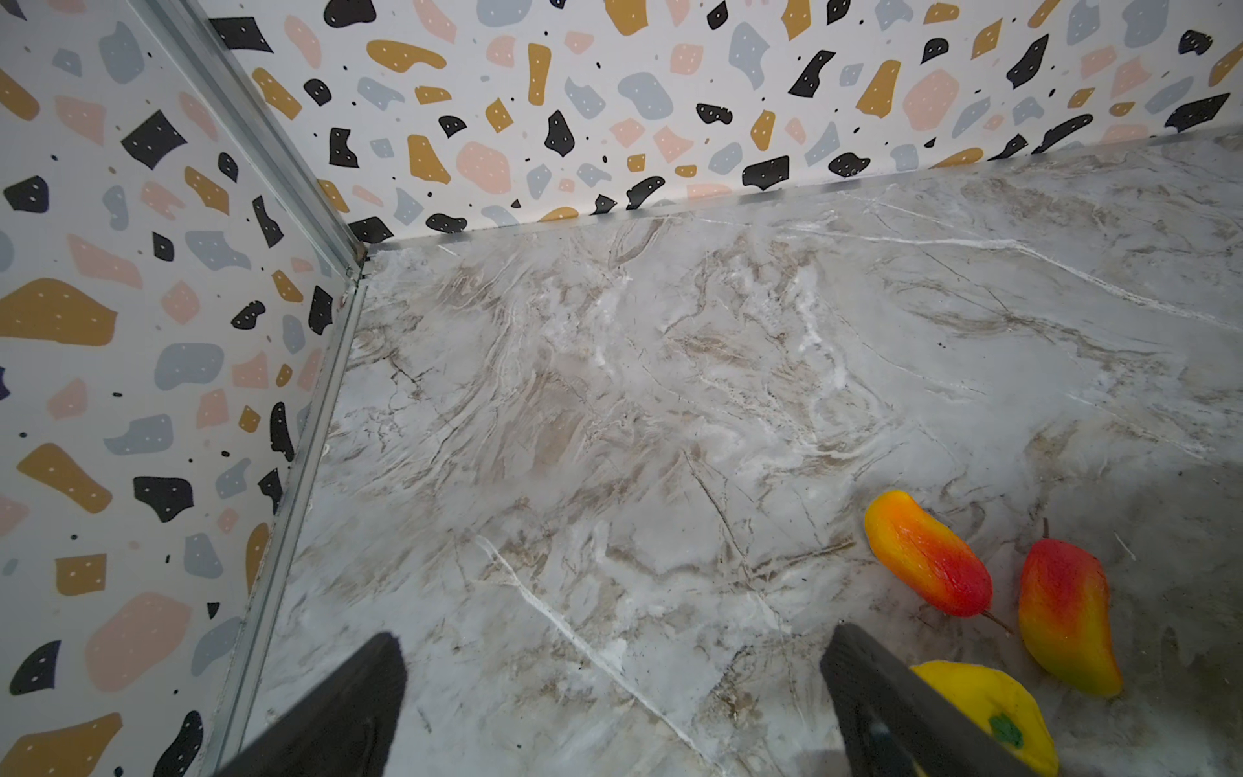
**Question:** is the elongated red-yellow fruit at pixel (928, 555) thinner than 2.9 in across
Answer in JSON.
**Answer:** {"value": true}

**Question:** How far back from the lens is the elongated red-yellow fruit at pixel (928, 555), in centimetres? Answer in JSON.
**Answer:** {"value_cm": 27.2}

